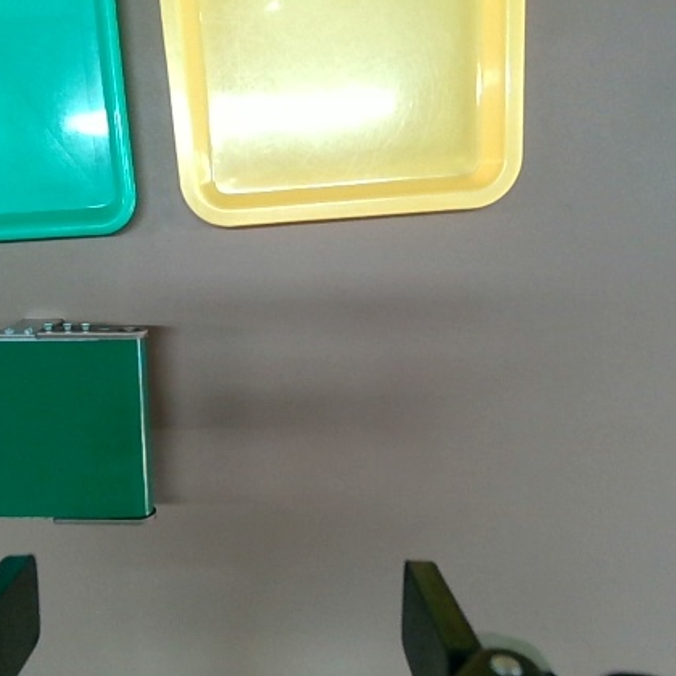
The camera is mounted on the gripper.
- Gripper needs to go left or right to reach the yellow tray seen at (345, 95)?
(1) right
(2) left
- 1
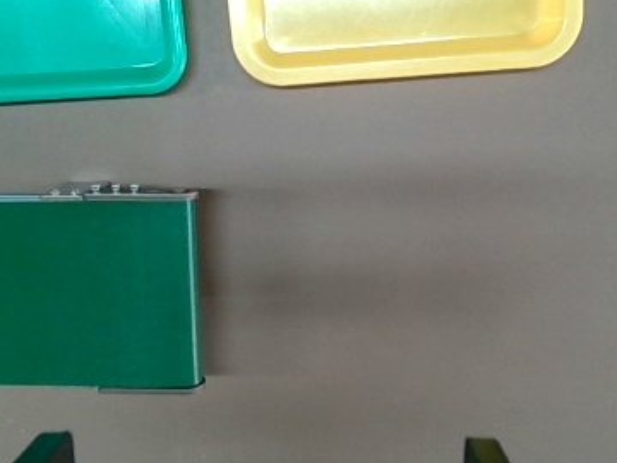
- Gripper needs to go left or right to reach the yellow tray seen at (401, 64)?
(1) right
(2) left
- 1
